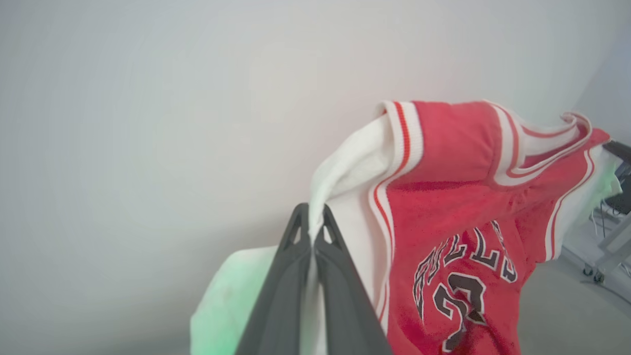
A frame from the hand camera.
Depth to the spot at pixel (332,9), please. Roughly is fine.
Approximately 22 cm.
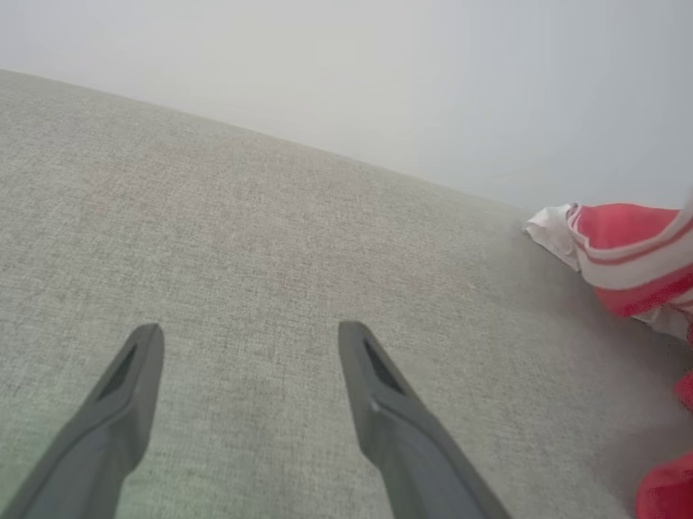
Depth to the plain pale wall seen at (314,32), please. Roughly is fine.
Approximately 50 cm.
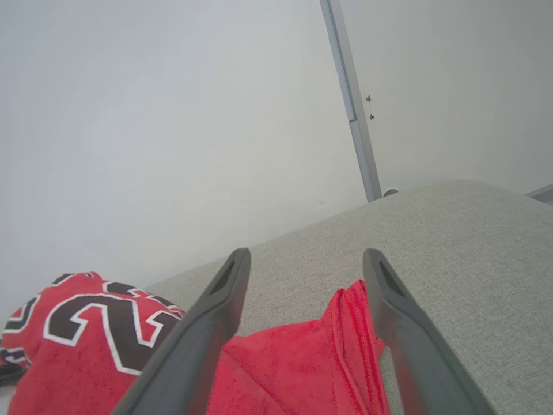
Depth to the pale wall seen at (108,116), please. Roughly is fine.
Approximately 54 cm.
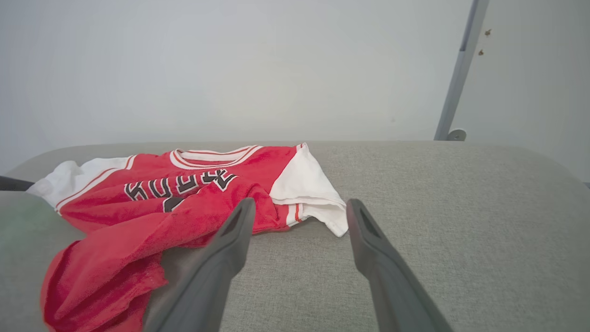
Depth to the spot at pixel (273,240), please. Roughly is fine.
Approximately 24 cm.
